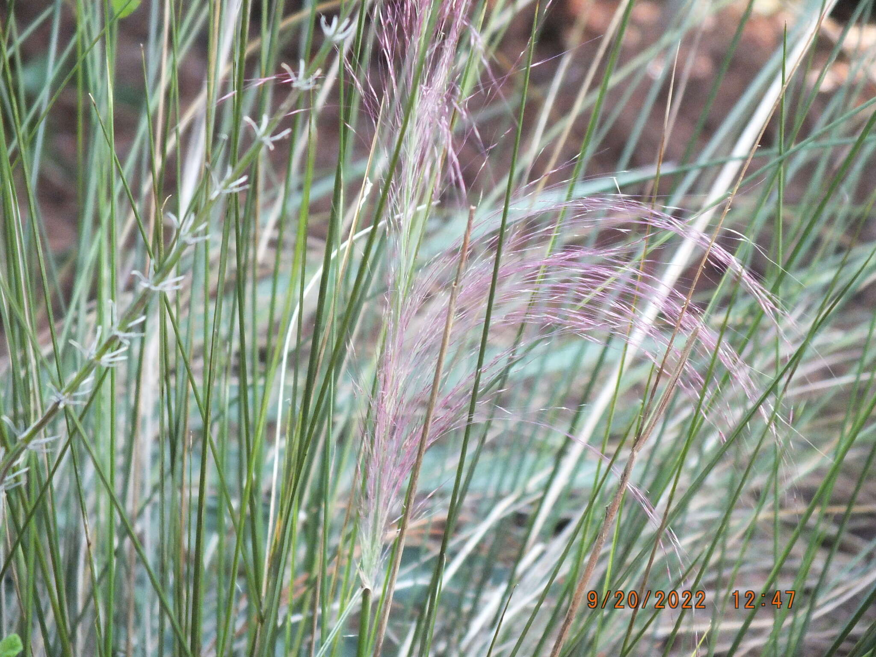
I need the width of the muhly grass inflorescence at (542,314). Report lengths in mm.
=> 144 millimeters wide.
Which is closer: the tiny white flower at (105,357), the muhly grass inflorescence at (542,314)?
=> The tiny white flower is nearer.
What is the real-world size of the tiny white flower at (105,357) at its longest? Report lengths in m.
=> Approximately 0.017 meters.
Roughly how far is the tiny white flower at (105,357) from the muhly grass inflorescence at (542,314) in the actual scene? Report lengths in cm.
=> Just about 15.6 centimeters.
